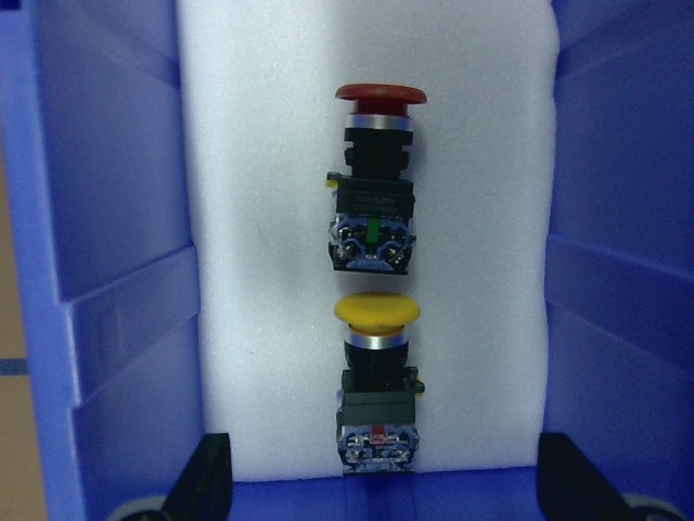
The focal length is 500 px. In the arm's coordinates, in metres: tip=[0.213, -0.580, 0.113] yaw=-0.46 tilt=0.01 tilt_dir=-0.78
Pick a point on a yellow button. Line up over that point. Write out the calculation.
Yellow button: pixel (374, 314)
Spot straight below the gripper: (377, 376)
Offset right in the image ≈ -0.002 m
Offset up in the image ≈ 0.028 m
Image right, in the arm's axes = (cos(yaw), sin(yaw)) = (cos(-0.46), sin(-0.46)) = (0.896, -0.444)
Image up, in the arm's axes = (-sin(yaw), cos(yaw)) = (0.444, 0.896)
Move = offset right × image right + offset up × image up = -0.002 × (0.896, -0.444) + 0.028 × (0.444, 0.896) = (0.011, 0.026) m
Goal = tip + move = (0.213, -0.580) + (0.011, 0.026) = (0.224, -0.554) m
Length of the move = √(0.011² + 0.026²) = 0.028 m
Lined up before the move (within 0.02 m)? 0.028 ≥ 0.02, so no
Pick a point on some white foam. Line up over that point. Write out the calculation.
White foam: pixel (266, 64)
Spot straight below the gripper: (377, 376)
Offset right in the image ≈ -0.046 m
Offset up in the image ≈ 0.139 m
Image right, in the arm's axes = (cos(yaw), sin(yaw)) = (cos(-0.46), sin(-0.46)) = (0.896, -0.444)
Image up, in the arm's axes = (-sin(yaw), cos(yaw)) = (0.444, 0.896)
Move = offset right × image right + offset up × image up = -0.046 × (0.896, -0.444) + 0.139 × (0.444, 0.896) = (0.021, 0.145) m
Goal = tip + move = (0.213, -0.580) + (0.021, 0.145) = (0.234, -0.435) m
Length of the move = √(0.021² + 0.145²) = 0.147 m
Lined up before the move (within 0.02 m)? 0.147 ≥ 0.02, so no
